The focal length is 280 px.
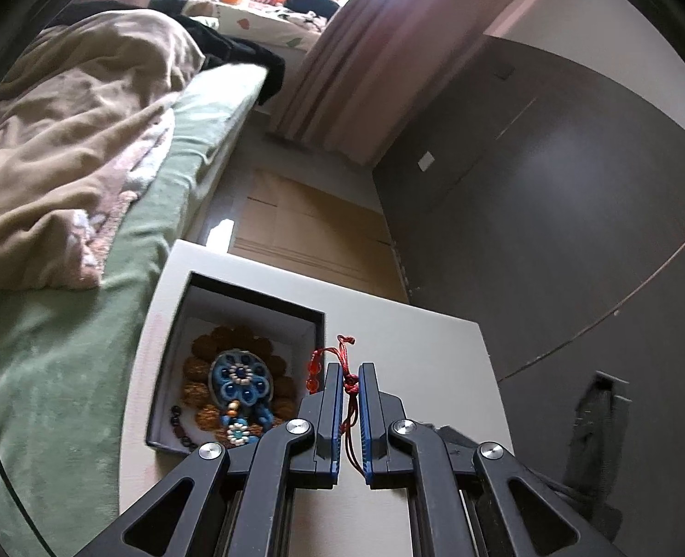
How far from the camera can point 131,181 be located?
0.775 ft

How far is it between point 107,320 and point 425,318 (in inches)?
13.93

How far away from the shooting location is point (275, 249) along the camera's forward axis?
0.92m

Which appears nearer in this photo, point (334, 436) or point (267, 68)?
point (334, 436)

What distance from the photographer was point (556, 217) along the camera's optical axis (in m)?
0.61

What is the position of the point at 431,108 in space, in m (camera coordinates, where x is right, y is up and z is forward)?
(0.461, 0.912, 1.259)

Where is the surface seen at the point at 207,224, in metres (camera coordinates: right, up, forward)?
(-0.438, 0.179, 0.835)

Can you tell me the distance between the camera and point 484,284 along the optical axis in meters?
0.80

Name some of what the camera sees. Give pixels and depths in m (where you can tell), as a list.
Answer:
- blue flower pendant (240, 381): 0.165 m
- red cord bracelet (346, 383)
- dark wardrobe (553, 207): 0.623 m
- open jewelry box (254, 300): 0.191 m
- beige blanket (71, 139)
- white table (416, 346): 0.318 m

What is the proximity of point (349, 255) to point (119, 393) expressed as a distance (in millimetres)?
970

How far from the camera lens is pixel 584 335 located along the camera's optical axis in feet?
1.56

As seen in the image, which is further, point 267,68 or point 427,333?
point 267,68

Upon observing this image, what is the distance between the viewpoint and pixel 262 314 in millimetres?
199

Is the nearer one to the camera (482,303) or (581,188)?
(581,188)

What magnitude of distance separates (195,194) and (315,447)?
416 millimetres

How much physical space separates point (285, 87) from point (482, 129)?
92.1 centimetres

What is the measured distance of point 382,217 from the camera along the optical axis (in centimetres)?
140.0

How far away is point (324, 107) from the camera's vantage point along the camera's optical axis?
1.24 m
